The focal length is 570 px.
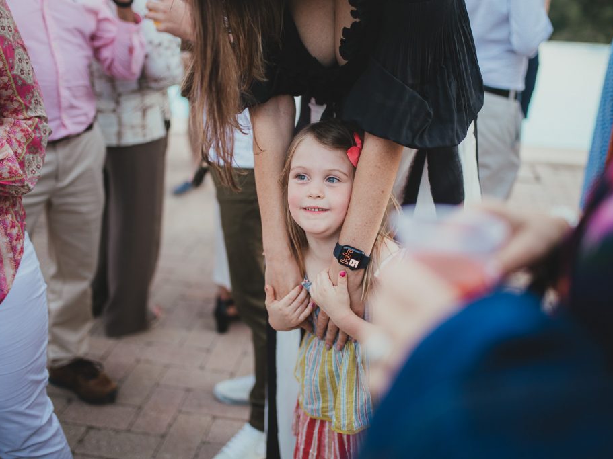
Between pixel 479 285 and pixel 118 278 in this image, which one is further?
pixel 118 278

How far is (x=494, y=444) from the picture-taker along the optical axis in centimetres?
62

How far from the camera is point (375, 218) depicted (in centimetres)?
145

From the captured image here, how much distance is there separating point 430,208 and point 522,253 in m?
0.92

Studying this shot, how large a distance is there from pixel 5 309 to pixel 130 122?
134 cm

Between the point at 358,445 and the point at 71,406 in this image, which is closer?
the point at 358,445

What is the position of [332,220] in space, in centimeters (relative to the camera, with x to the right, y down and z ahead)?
(7, -2, 151)

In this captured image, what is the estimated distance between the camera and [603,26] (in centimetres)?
1361

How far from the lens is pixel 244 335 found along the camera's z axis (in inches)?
126

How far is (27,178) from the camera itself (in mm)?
1632

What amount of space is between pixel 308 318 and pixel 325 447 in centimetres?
38

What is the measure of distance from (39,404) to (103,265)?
1.64 m

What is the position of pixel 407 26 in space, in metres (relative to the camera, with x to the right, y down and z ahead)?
(0.23, -0.47, 1.31)

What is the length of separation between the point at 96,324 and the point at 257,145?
209 cm

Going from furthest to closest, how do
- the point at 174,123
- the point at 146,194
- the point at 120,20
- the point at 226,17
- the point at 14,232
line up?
the point at 174,123 > the point at 146,194 > the point at 120,20 > the point at 14,232 > the point at 226,17

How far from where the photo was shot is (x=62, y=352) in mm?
2691

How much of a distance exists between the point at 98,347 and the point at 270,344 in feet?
4.80

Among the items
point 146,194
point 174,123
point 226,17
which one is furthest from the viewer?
point 174,123

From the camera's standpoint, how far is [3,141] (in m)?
1.57

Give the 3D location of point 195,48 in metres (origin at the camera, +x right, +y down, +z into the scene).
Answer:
(-0.26, -0.43, 1.35)

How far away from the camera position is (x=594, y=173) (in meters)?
2.70

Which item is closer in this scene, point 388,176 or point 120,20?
point 388,176

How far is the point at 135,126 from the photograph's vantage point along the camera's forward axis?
2745 mm
